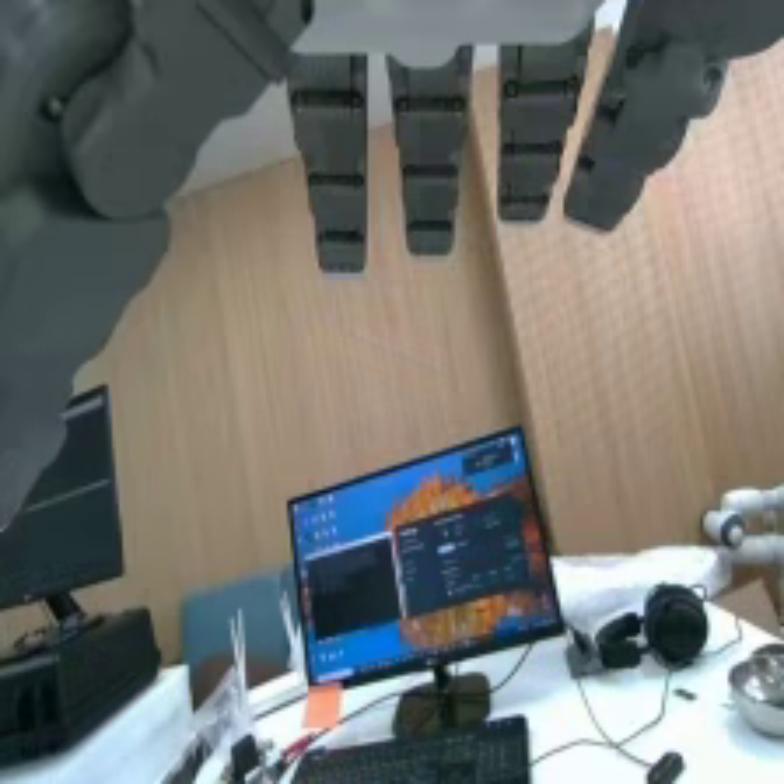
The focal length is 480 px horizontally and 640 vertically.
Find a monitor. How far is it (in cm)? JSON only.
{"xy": [439, 558], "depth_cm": 101.5}
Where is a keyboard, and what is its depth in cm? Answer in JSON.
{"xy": [495, 754], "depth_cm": 79.4}
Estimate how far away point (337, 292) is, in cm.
290.5
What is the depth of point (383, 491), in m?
1.065
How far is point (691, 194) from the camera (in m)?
2.720
